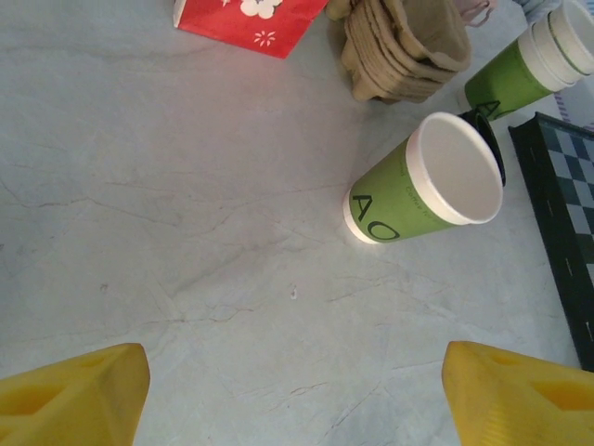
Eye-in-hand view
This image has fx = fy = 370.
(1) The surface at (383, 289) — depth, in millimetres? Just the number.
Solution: 336
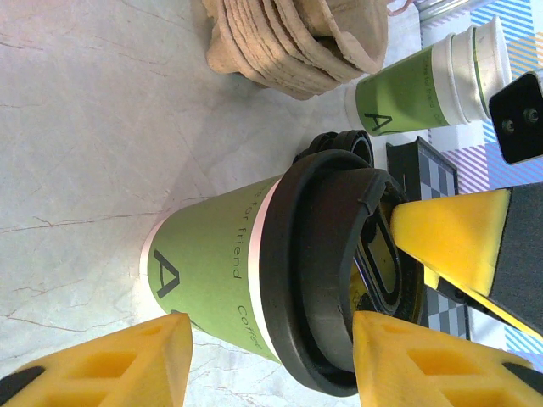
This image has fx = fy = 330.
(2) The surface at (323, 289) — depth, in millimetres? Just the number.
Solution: 92
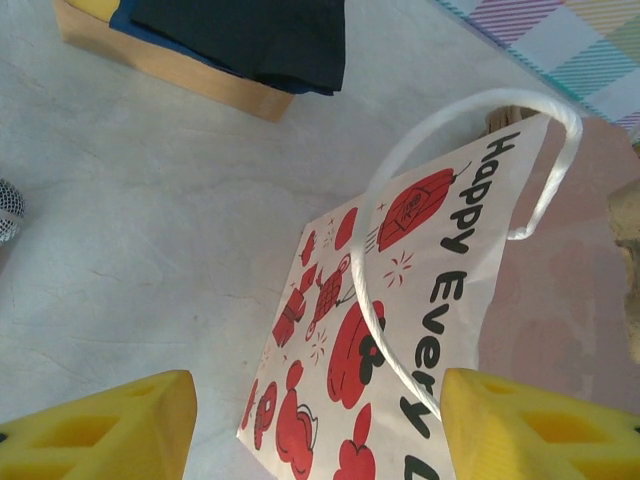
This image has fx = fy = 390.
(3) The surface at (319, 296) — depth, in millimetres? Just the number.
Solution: 282
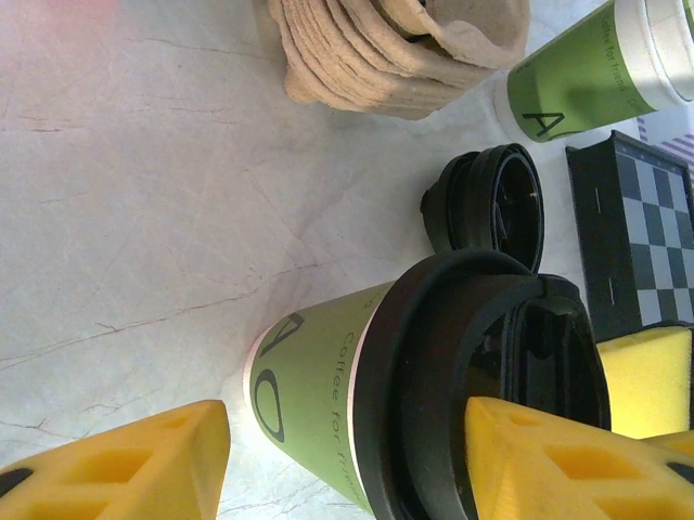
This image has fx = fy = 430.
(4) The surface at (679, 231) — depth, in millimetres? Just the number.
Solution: 424
